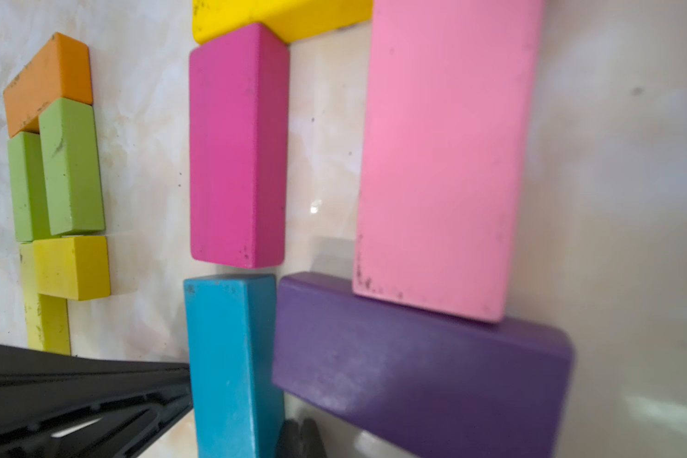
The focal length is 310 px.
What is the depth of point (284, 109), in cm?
9.1
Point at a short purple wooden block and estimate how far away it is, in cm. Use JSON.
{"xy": [454, 387], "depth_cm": 6.0}
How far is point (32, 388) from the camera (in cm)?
8.7
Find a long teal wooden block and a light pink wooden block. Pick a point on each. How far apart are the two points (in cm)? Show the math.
Long teal wooden block: at (229, 302), depth ≈ 8.9 cm
Light pink wooden block: at (451, 50), depth ≈ 5.6 cm
Offset across the image ≈ 6.6 cm
Depth offset = 8.9 - 5.6 = 3.3 cm
Total distance = sqrt(offset across the image^2 + depth offset^2) = sqrt(6.6^2 + 3.3^2) = 7.4 cm
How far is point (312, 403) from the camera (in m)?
0.078
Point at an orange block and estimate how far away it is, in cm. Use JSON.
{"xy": [54, 75], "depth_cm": 15.2}
